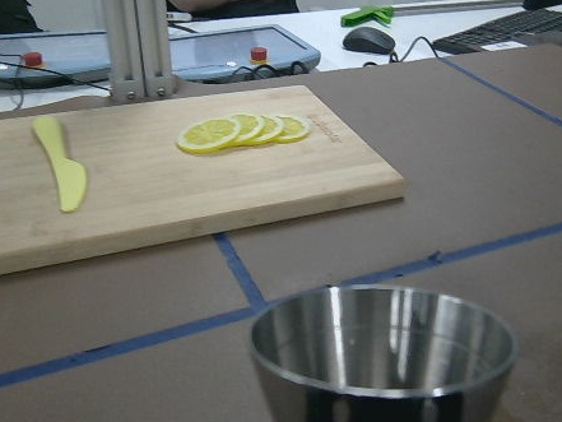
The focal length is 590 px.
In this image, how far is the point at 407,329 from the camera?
13.2 cm

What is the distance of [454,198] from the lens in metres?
0.462

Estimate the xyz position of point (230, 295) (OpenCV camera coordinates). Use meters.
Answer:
(-0.032, 0.053, 0.374)

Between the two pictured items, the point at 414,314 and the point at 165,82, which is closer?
the point at 414,314

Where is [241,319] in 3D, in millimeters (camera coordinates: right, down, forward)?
(-23, 65, 356)

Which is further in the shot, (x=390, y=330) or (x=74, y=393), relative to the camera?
(x=74, y=393)

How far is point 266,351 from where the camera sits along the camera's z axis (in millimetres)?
121

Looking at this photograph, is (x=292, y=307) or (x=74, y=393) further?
(x=74, y=393)

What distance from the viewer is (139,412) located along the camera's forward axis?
30.3cm

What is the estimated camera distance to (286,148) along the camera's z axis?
0.502 meters

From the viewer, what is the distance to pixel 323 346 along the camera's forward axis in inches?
5.22

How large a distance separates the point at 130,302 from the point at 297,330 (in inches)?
10.29

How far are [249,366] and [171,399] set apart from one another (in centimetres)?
4.4

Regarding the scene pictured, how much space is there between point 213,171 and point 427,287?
19.4 cm

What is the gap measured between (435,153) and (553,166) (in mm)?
102

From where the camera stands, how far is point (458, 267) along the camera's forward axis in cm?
39.0

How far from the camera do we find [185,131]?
0.524 m

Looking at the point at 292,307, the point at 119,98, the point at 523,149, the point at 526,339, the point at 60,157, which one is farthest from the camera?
the point at 119,98

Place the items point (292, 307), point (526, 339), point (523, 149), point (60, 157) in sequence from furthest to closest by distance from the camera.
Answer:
point (523, 149)
point (60, 157)
point (526, 339)
point (292, 307)

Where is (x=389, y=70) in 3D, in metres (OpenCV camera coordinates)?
(0.129, -0.167, 0.698)

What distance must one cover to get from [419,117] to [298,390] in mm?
520

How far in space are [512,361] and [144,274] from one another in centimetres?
32.1

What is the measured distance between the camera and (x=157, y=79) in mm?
621
